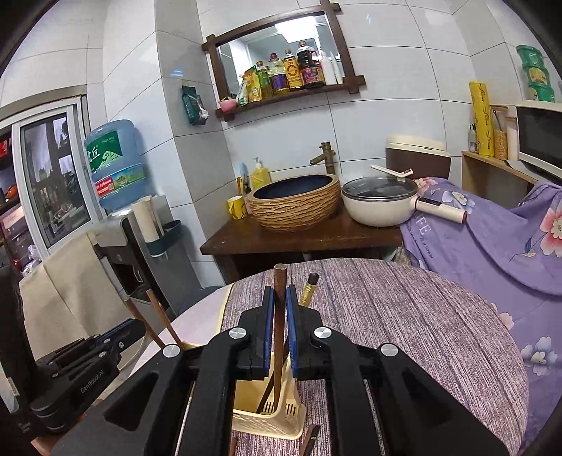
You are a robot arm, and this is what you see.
(1) Say whether the spot at pixel (298, 56) sits closer to the lens than the spot at pixel (249, 335) does. Return a boolean.
Solution: false
(2) The spot at pixel (175, 357) is it farther from camera than the spot at pixel (201, 144)? Return a boolean.
Solution: false
(3) Which is the far one, the spot at pixel (364, 236) or the spot at pixel (163, 259)?
Solution: spot at pixel (163, 259)
(4) Let me know the depth of the spot at pixel (171, 279). [centimeters] Number only.
Solution: 92.2
(5) Tell me how far it is between the spot at pixel (175, 357) and the spot at pixel (163, 259). [centimeters] Number only.
Solution: 89.8
